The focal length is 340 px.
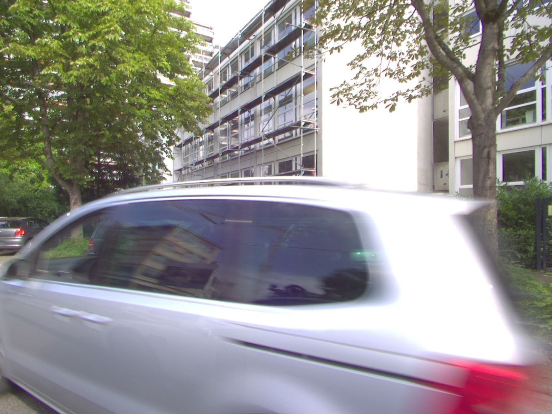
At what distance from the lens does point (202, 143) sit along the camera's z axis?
89.8ft

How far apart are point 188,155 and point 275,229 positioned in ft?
98.4

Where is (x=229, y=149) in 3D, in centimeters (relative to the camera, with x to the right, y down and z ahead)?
(-316, -368, 2244)

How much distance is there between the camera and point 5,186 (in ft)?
83.6

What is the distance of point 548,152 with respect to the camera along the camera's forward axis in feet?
46.5

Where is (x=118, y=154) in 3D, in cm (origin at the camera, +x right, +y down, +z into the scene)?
(-905, -288, 1894)

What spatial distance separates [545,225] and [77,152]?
15.2 meters

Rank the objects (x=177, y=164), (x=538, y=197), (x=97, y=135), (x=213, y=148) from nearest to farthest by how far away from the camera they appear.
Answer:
(x=538, y=197) < (x=97, y=135) < (x=213, y=148) < (x=177, y=164)

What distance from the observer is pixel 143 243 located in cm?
360

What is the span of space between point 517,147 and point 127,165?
60.7ft

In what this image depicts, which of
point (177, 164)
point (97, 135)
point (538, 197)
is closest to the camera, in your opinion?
point (538, 197)

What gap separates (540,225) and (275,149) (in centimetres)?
1116

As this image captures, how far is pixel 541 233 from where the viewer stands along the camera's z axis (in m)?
9.10

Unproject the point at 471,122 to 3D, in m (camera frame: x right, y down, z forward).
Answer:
(3.51, -1.47, 6.38)

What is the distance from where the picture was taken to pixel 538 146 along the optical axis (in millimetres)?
14448

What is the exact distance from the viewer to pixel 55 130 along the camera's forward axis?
14.6 m

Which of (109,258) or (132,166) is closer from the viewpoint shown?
(109,258)

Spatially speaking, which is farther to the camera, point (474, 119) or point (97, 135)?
point (97, 135)

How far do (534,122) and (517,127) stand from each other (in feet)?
1.93

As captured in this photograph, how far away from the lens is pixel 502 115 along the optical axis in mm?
6059

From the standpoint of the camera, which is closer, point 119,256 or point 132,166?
point 119,256

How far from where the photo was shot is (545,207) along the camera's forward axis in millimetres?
9869

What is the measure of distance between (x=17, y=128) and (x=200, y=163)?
12551 millimetres
